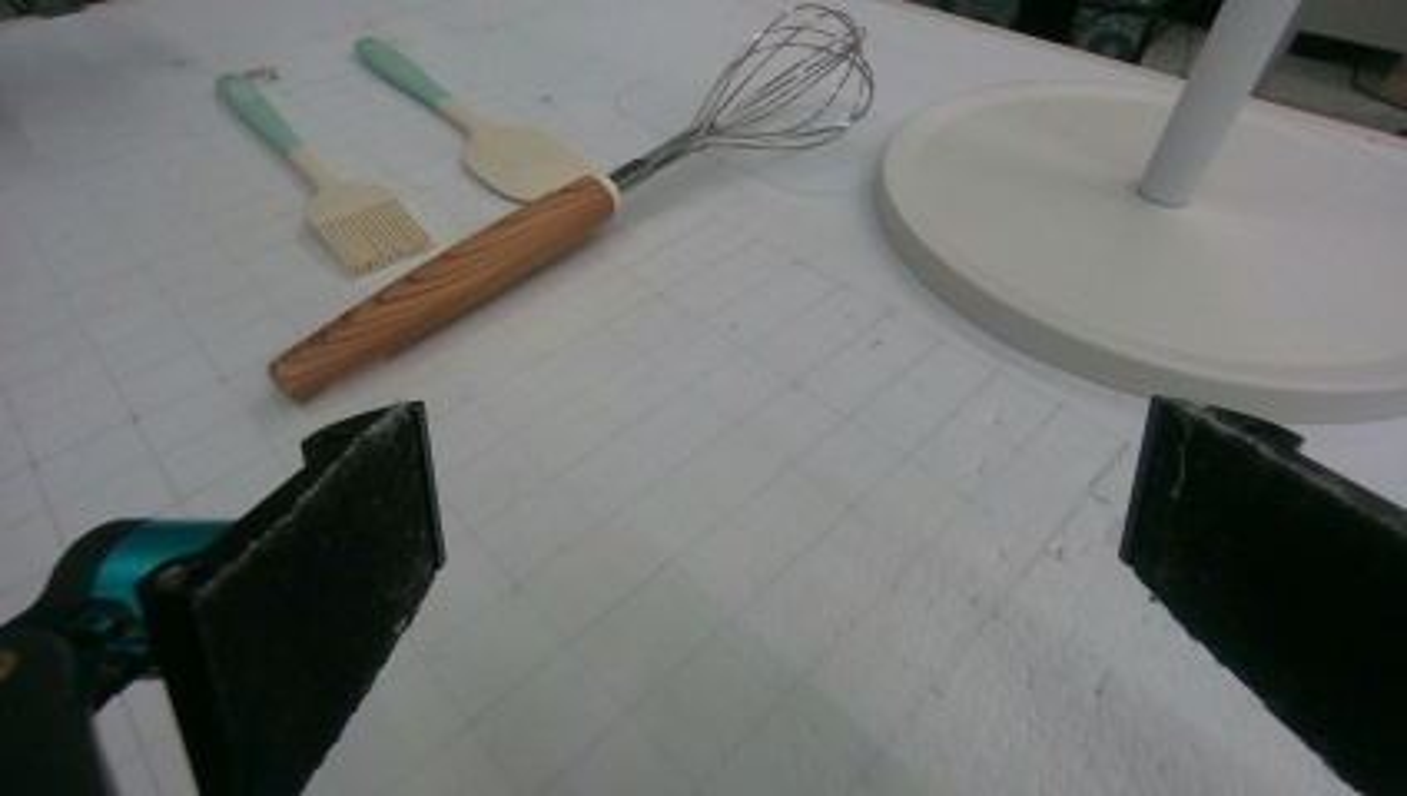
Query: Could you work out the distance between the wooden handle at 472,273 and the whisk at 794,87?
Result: The real-world distance between the wooden handle at 472,273 and the whisk at 794,87 is approximately 21.5 cm.
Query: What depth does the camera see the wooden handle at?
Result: By my estimate, the wooden handle is 22.2 cm from the camera.
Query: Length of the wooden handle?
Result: The true length of the wooden handle, not its pixel size, is 12.1 cm.
